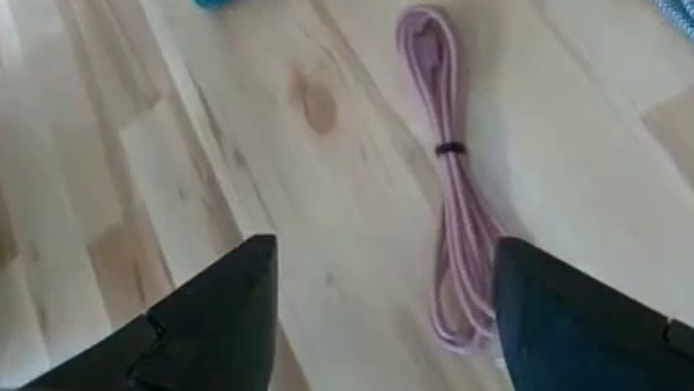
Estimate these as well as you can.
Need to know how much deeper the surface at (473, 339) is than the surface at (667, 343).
Around 19.3 cm deeper.
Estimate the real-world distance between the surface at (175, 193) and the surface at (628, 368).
Close to 29.3 cm.
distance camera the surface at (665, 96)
I'd say 26.1 cm.
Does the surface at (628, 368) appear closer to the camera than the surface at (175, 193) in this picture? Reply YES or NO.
YES
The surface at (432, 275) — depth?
I'd say 27.7 cm.
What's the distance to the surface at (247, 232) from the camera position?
Around 31.5 cm.
